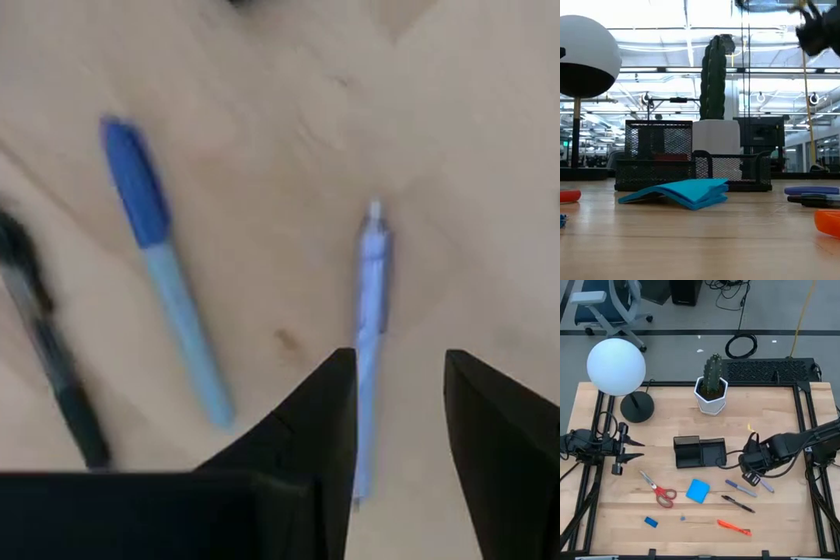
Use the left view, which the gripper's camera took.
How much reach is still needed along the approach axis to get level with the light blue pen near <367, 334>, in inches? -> 4.0 in
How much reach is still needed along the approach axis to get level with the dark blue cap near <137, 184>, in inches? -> 4.1 in
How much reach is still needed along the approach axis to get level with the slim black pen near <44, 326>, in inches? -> 4.0 in
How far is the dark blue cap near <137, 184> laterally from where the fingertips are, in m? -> Left by 0.094 m
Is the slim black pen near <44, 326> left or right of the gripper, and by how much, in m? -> Left by 0.144 m
